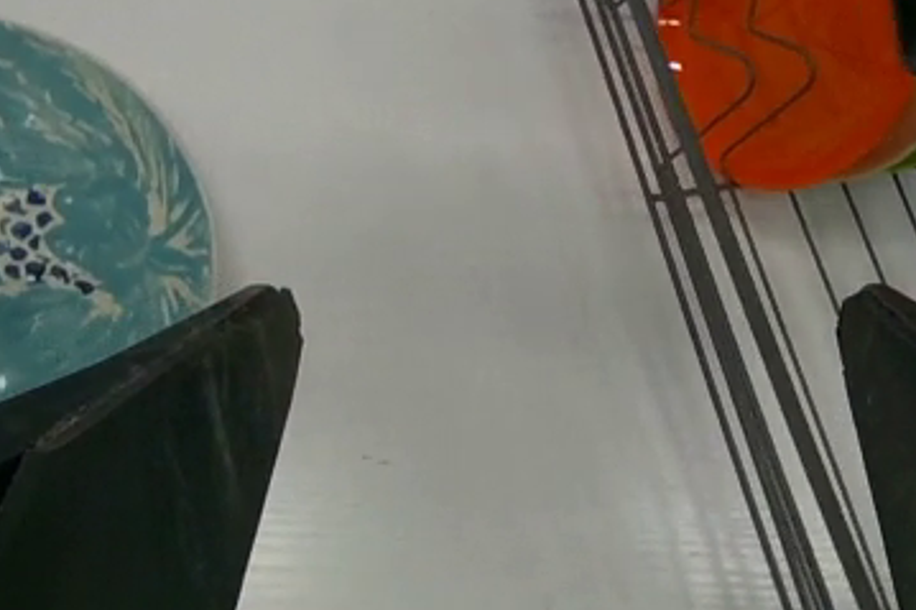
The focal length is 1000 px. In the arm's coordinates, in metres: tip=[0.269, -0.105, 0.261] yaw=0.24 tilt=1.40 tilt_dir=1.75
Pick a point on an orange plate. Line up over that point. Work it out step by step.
Orange plate: pixel (776, 3)
Spot straight below the gripper: (371, 562)
Gap right in the picture ≈ 0.137 m
Gap up in the picture ≈ 0.218 m
Picture right, in the arm's axes = (cos(yaw), sin(yaw)) = (cos(0.24), sin(0.24)) = (0.971, 0.238)
Picture up, in the arm's axes = (-sin(yaw), cos(yaw)) = (-0.238, 0.971)
Move = gap right · picture right + gap up · picture up = 0.137 · (0.971, 0.238) + 0.218 · (-0.238, 0.971) = (0.081, 0.244) m
Target = tip + move = (0.269, -0.105) + (0.081, 0.244) = (0.350, 0.139) m
Length of the move = √(0.081² + 0.244²) = 0.257 m
Lined up already (within 0.02 m)? 0.257 ≥ 0.02, so no
